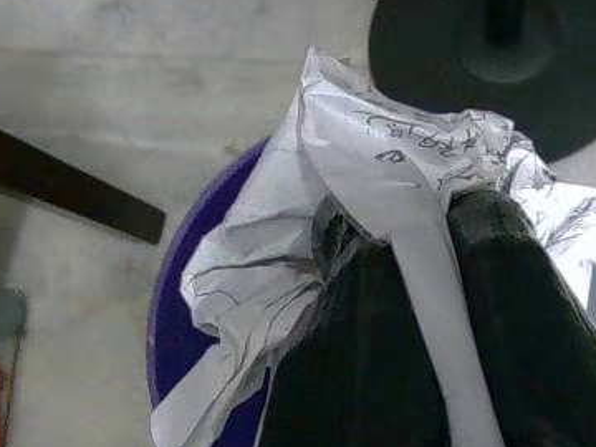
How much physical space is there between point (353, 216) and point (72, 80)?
32.14 inches

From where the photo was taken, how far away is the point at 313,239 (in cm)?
9.8

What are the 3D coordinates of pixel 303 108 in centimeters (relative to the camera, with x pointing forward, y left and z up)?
(9.4, -0.1, 1.6)

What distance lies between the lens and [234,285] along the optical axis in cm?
10.0

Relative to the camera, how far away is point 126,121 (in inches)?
31.28

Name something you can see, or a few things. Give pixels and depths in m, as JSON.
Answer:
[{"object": "purple bin", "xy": [179, 340], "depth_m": 0.436}, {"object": "fan", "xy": [507, 27], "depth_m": 0.628}]

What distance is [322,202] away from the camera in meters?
0.097

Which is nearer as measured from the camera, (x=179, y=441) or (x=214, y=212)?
(x=179, y=441)

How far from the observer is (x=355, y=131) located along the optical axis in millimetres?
94

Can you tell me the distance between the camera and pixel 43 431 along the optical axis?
2.469 ft

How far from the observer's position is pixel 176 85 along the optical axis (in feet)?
2.580

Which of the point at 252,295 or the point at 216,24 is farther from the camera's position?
the point at 216,24

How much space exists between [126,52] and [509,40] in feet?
1.467

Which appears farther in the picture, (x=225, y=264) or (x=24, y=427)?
(x=24, y=427)

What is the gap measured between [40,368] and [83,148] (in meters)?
0.247

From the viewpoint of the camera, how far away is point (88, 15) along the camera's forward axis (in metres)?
0.837

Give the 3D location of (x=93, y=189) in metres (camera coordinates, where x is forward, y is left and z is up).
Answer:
(0.628, 0.183, 0.032)

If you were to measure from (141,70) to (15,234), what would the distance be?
236mm
